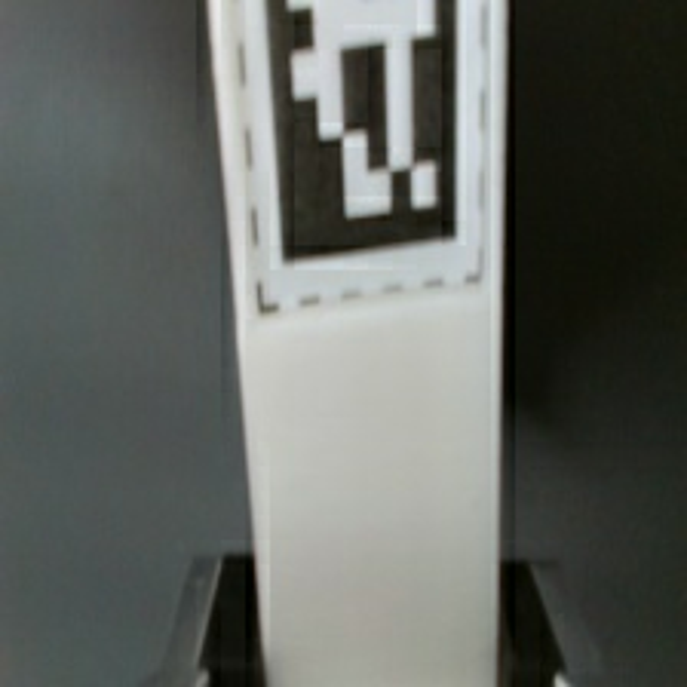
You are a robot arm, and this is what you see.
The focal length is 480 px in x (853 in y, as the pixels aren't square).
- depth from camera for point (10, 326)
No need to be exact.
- 5 inches
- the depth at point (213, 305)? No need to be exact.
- 5 inches
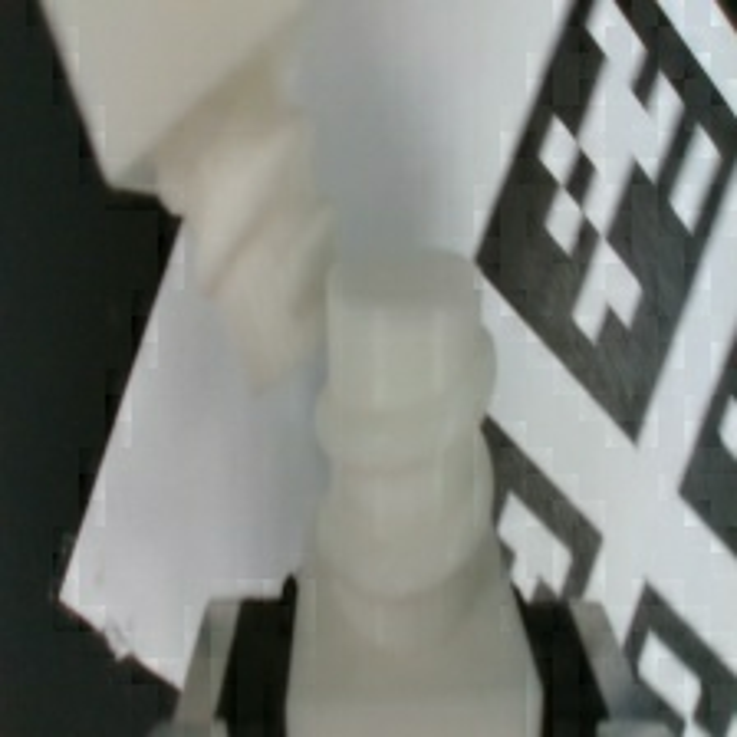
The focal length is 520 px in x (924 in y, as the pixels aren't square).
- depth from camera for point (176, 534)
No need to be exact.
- 4 inches
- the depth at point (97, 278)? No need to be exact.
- 4 inches
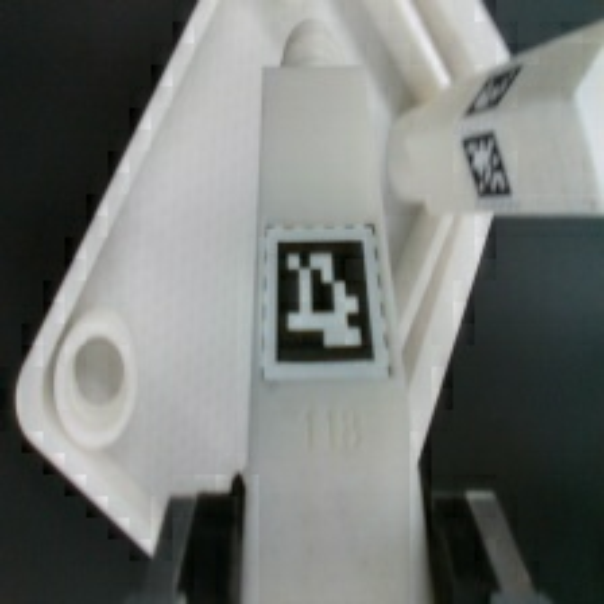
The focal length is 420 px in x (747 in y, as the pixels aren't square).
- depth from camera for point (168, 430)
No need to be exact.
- 9 inches
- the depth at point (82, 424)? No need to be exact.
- 8 inches
